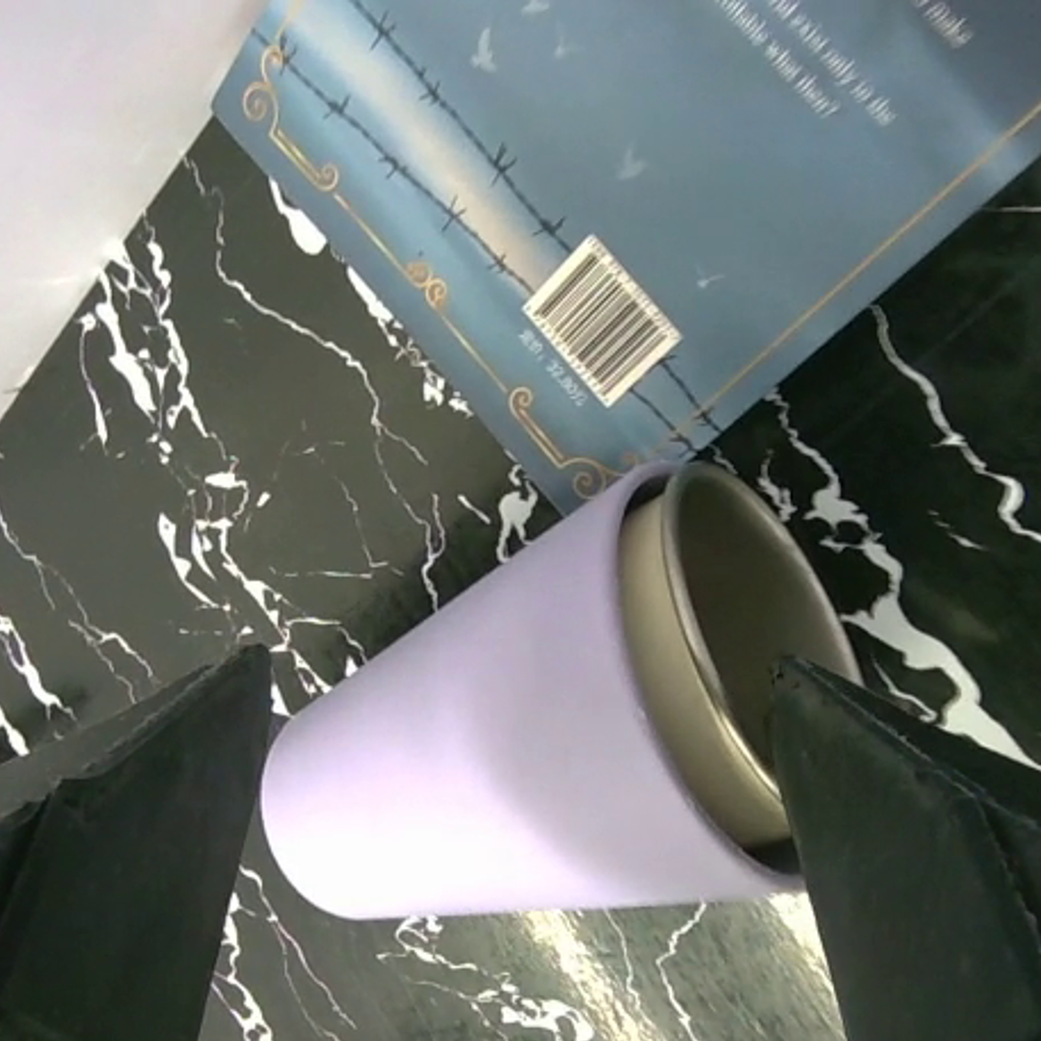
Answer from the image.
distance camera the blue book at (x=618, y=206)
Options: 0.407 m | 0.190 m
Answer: 0.190 m
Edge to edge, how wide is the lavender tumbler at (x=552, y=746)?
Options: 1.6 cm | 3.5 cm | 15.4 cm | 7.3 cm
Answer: 7.3 cm
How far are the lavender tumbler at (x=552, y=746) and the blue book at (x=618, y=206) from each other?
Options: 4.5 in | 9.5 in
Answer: 4.5 in
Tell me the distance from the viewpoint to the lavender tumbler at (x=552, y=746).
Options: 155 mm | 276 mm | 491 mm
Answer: 155 mm
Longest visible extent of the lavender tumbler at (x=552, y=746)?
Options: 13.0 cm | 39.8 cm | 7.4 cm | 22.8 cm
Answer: 13.0 cm
